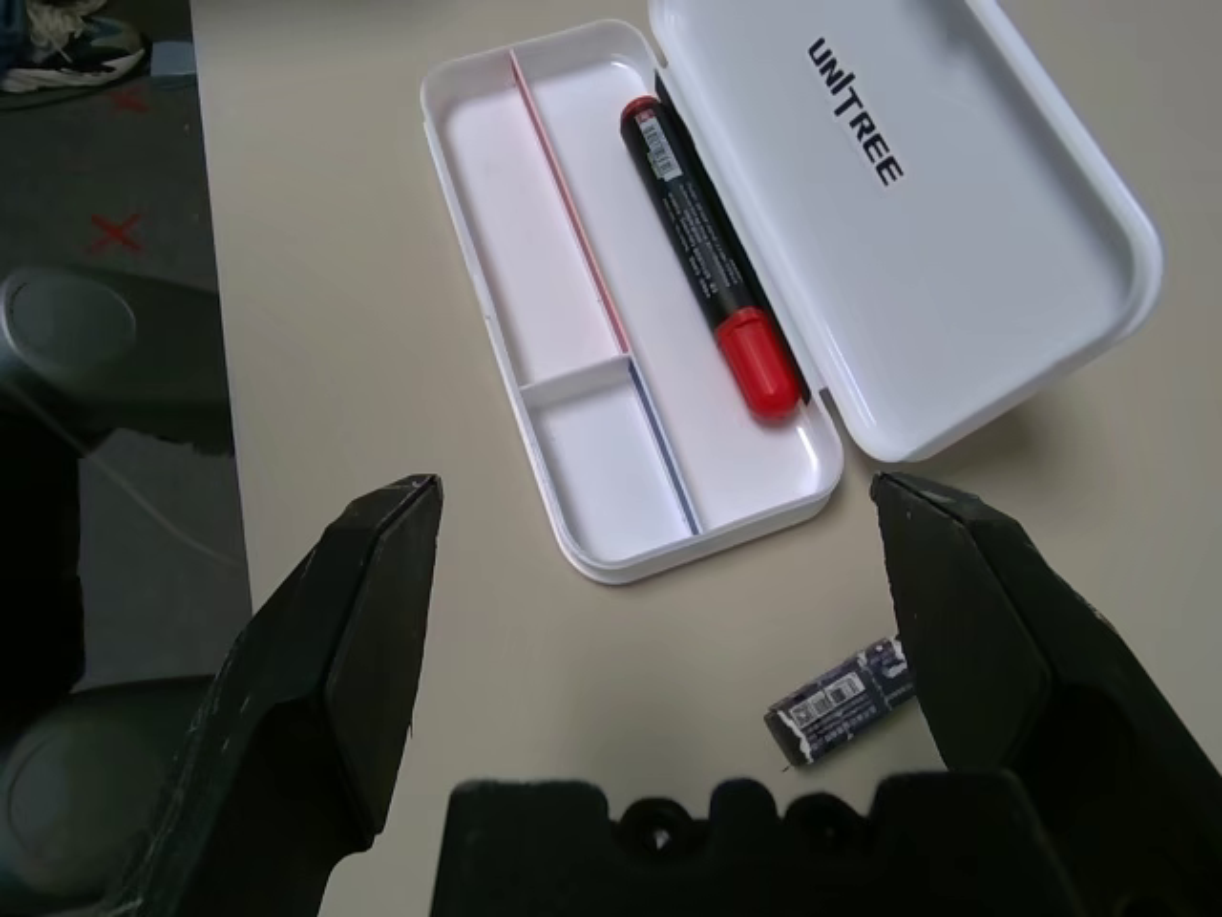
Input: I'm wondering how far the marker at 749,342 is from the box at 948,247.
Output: approximately 6.1 centimeters
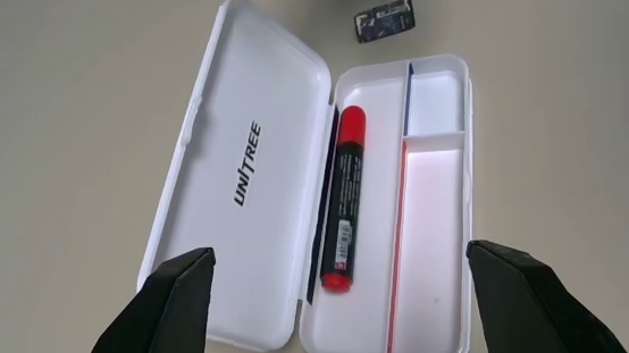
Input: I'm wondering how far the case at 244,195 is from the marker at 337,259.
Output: approximately 6.2 centimeters
